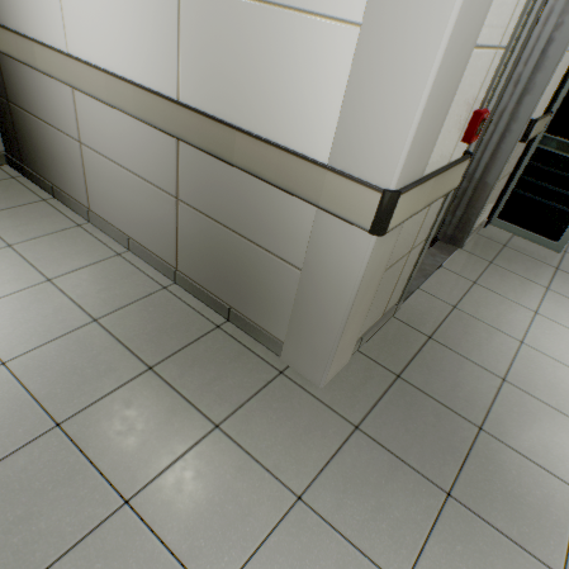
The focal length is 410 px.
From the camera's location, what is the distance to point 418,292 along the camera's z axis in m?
3.18

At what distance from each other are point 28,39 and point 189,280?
182cm

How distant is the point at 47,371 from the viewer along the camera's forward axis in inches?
77.9

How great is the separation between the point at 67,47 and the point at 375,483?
297cm

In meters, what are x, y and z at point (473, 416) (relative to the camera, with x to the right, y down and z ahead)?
(1.05, 0.74, 2.24)

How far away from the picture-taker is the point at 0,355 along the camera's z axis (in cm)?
201

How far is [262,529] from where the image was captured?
5.11ft

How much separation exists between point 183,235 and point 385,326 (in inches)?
57.4

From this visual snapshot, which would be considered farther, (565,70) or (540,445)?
(565,70)

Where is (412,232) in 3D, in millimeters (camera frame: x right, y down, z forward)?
(681, -269, 2206)

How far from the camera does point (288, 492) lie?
1.70 m

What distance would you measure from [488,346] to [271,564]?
2.04 meters

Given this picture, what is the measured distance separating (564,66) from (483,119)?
2132mm

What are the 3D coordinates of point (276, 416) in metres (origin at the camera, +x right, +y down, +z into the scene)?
(-0.04, 0.67, 2.01)

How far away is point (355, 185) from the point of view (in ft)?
5.26

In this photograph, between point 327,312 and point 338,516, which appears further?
point 327,312

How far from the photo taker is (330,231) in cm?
179

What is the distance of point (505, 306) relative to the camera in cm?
323

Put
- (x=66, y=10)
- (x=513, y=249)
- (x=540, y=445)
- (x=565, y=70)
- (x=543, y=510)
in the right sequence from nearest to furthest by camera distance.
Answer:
1. (x=543, y=510)
2. (x=540, y=445)
3. (x=66, y=10)
4. (x=565, y=70)
5. (x=513, y=249)

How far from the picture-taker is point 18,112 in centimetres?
321

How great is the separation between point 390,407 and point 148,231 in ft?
6.17

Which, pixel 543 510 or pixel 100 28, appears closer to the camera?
pixel 543 510

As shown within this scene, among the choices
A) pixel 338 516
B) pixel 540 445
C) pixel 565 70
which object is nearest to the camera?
pixel 338 516
